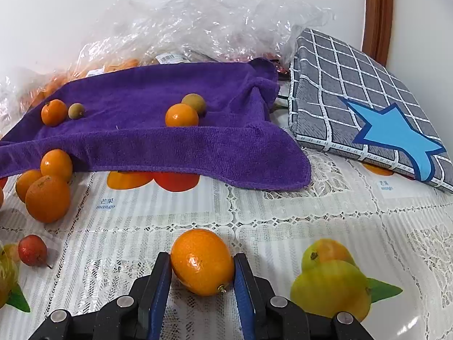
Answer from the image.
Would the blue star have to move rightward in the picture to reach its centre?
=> No.
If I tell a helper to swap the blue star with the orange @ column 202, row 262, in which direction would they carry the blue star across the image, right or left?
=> Left.
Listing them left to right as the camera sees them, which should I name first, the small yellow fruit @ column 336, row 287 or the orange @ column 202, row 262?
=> The orange.
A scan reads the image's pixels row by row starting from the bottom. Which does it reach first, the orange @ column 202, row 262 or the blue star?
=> The orange.
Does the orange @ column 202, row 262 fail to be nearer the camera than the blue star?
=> No.
